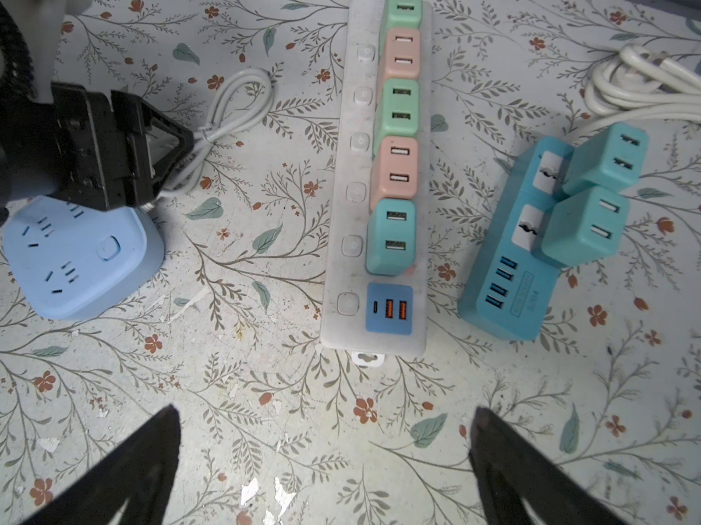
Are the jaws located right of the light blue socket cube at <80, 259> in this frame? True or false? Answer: true
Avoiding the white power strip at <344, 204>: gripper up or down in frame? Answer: down
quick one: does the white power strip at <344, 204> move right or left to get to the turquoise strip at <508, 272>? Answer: right
